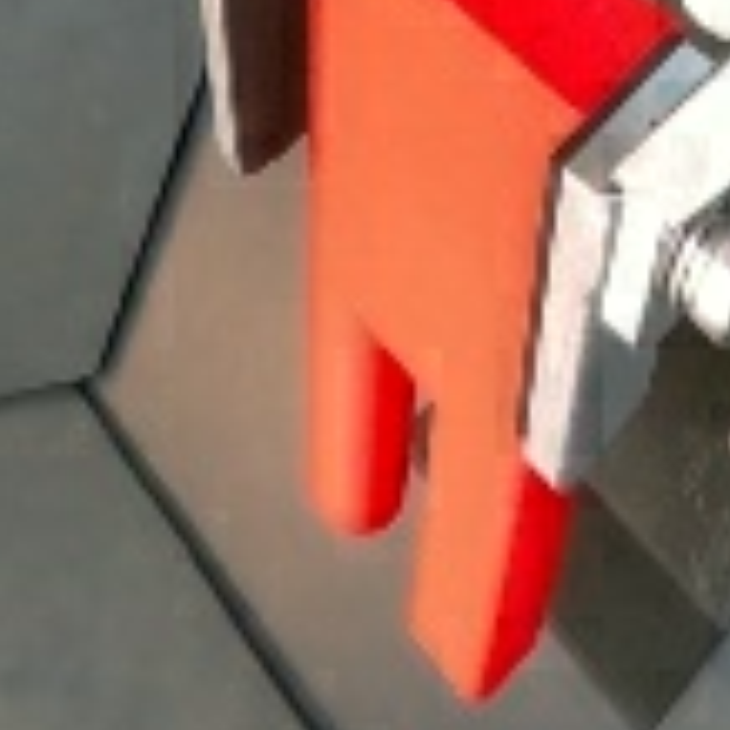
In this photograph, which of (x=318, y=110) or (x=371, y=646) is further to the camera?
(x=371, y=646)

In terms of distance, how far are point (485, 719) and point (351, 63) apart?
310 mm

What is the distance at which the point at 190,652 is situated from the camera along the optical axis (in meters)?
0.472

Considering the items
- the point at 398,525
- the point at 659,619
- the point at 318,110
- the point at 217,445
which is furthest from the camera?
the point at 217,445

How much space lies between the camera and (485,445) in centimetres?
15.0

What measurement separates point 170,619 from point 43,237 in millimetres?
151

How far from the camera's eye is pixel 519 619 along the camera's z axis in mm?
174

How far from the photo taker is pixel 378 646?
440mm

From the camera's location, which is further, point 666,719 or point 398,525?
point 398,525

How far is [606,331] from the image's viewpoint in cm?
11.3

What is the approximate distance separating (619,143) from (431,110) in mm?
29

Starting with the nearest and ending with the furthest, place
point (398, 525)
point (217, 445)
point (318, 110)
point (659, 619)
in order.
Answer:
point (318, 110) → point (659, 619) → point (398, 525) → point (217, 445)

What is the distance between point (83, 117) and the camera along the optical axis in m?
0.486

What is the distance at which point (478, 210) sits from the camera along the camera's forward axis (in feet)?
0.422

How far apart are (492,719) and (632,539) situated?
86mm

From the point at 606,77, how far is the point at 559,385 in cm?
2.6

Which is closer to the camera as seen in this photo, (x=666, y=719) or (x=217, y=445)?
(x=666, y=719)

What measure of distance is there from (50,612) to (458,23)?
0.417m

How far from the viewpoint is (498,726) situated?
0.407 meters

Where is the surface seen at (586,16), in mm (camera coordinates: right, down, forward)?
(25, -29, 118)

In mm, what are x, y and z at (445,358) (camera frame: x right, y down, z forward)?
(11, -1, 148)

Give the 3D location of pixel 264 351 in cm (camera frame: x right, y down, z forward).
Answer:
(-4.5, -0.4, 47.2)

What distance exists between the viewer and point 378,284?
0.504 ft
